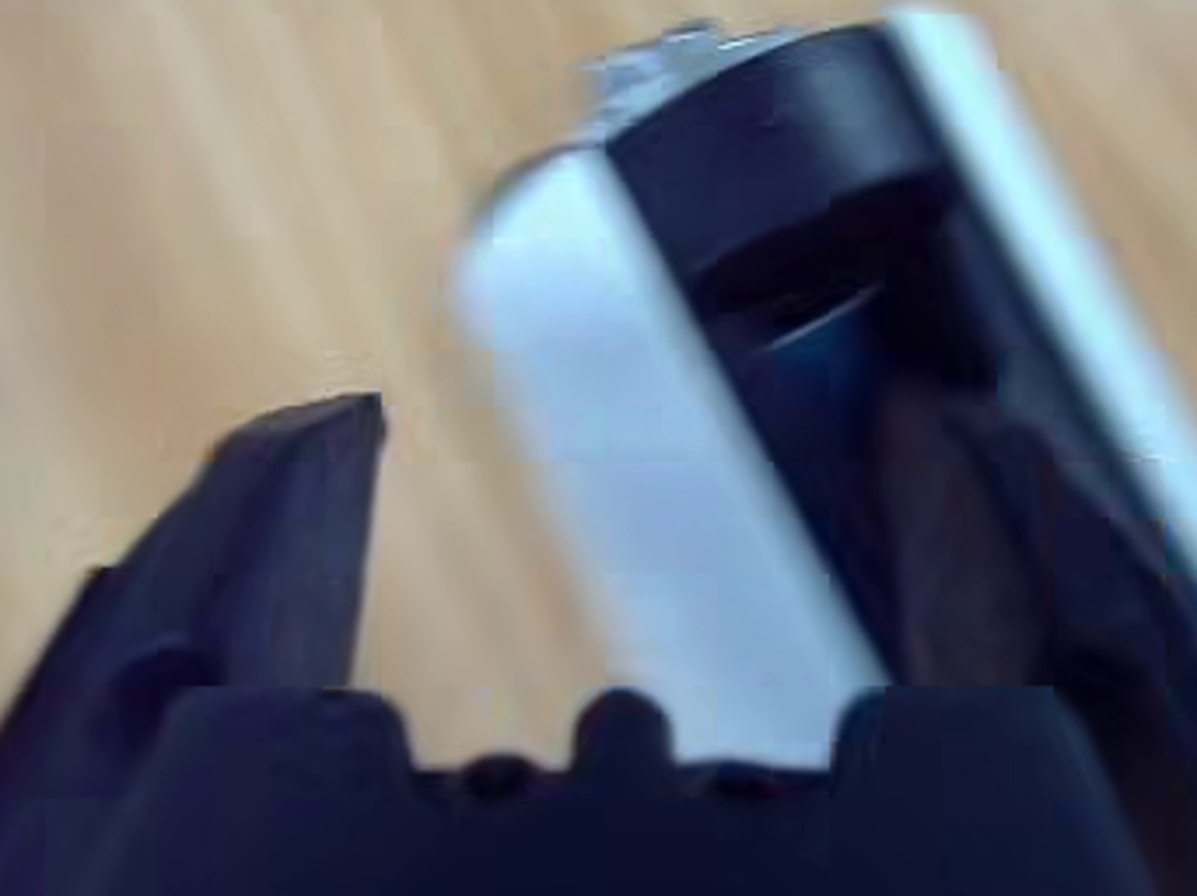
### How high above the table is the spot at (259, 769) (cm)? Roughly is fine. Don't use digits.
thirty centimetres

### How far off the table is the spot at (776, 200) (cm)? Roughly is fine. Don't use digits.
twenty-two centimetres

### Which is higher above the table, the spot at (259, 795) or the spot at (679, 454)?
the spot at (259, 795)

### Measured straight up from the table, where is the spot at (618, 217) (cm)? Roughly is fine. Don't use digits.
twenty-one centimetres

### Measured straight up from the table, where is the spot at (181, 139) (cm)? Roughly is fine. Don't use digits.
zero centimetres

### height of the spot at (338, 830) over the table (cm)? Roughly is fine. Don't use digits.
thirty centimetres

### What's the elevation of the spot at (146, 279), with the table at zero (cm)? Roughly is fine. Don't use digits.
zero centimetres

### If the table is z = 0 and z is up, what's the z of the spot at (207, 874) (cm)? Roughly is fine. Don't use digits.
thirty-one centimetres

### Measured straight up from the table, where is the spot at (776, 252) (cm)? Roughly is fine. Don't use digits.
twenty-one centimetres

